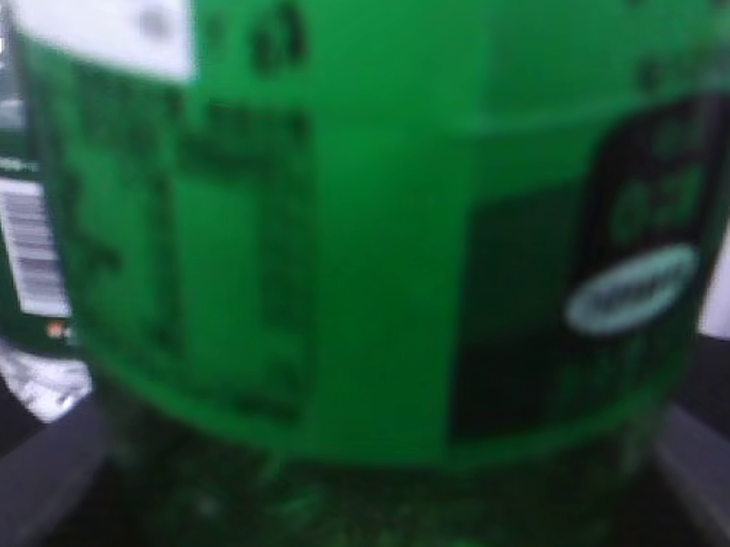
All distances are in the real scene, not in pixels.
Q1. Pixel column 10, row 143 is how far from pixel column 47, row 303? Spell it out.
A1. thirty-six millimetres

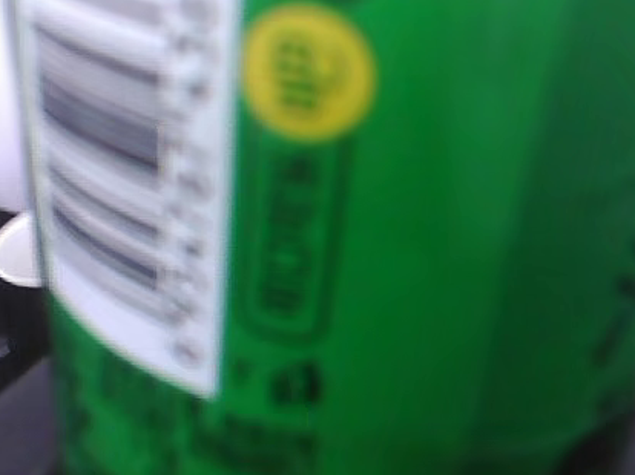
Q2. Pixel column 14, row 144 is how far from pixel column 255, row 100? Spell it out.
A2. six hundred forty-five millimetres

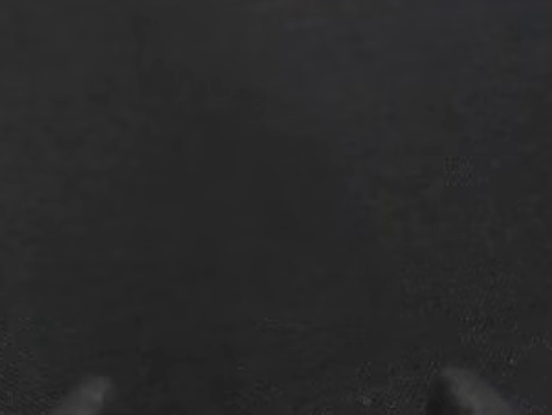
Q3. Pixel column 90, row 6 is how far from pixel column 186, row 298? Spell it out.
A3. one hundred sixty-five millimetres

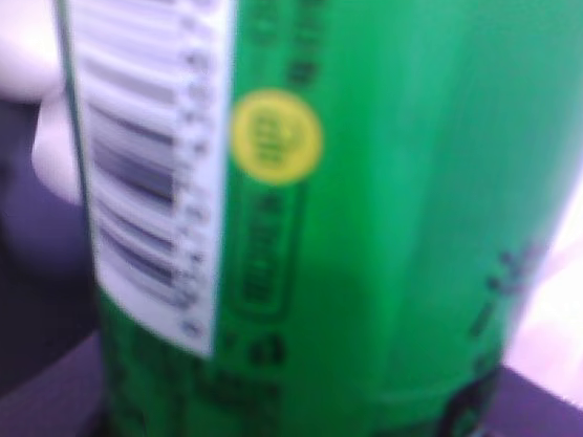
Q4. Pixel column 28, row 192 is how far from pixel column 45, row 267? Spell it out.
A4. forty-nine millimetres

